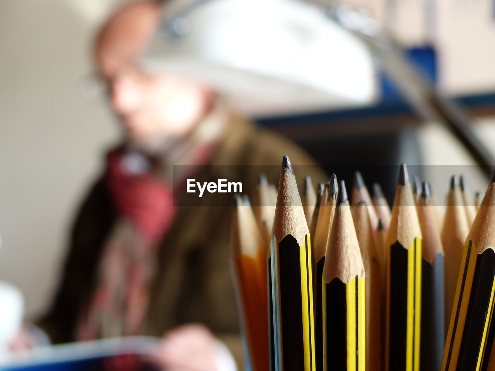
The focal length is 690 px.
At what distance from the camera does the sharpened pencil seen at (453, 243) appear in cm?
approximately 17.0 centimetres
